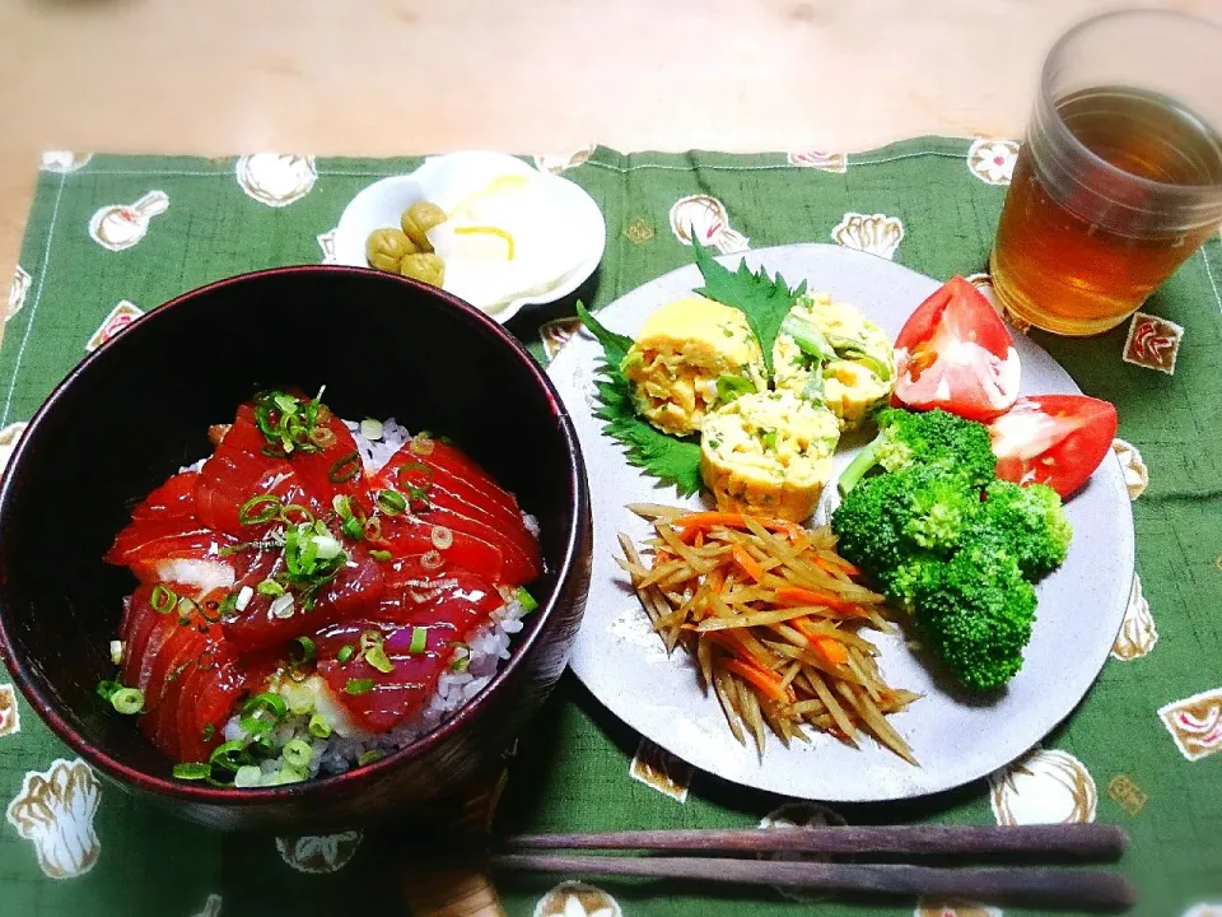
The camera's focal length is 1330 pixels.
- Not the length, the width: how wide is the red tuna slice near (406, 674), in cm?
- Best guess: 3.2 cm.
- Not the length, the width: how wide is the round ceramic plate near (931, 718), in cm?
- Best guess: 21.8 cm.
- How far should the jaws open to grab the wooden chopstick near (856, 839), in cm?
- Approximately 0.7 cm.
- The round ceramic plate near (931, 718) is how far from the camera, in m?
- 0.459 m, roughly.
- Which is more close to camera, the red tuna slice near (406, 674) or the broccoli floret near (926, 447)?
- The red tuna slice, by the look of it.
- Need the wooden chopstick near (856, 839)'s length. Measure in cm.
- I'd put the wooden chopstick near (856, 839) at 21.0 cm.
